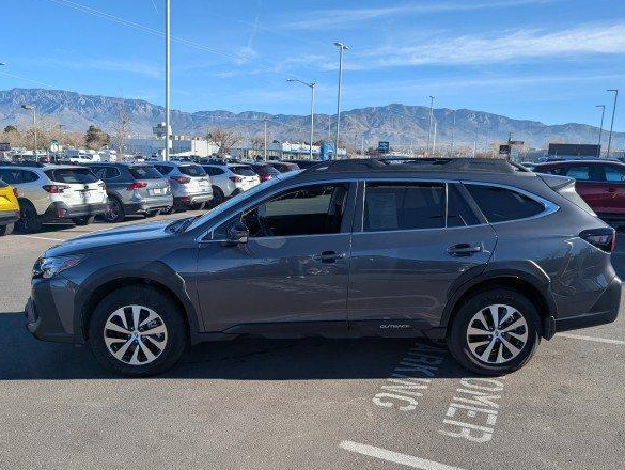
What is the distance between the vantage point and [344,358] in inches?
192

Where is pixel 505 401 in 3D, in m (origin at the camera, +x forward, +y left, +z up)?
(4.05, -1.47, -1.26)

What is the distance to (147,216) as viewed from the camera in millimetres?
15970

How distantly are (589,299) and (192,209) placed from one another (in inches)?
611

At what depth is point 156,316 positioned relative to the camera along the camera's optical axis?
14.0 ft

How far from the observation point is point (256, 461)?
321cm

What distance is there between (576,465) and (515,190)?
2.18 m

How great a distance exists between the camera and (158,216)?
16182 mm

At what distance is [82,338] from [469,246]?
3207 mm

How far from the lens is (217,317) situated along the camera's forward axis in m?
4.27

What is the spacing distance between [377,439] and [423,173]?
2176 millimetres

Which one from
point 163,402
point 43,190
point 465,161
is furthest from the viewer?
point 43,190

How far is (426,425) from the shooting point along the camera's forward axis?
3671 mm

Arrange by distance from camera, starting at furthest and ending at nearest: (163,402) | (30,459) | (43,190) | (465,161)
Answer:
(43,190)
(465,161)
(163,402)
(30,459)

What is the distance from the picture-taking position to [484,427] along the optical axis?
3.65 m

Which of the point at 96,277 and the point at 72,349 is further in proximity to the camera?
the point at 72,349

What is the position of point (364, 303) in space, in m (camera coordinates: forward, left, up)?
(4.25, -0.42, -0.55)

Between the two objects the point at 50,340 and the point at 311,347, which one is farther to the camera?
the point at 311,347

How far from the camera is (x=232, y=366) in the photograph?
4639mm

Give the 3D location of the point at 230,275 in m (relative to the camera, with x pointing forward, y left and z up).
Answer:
(4.19, 0.65, -0.32)

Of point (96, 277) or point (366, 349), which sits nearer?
point (96, 277)

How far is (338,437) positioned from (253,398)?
82 cm

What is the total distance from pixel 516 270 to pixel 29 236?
11.2 metres
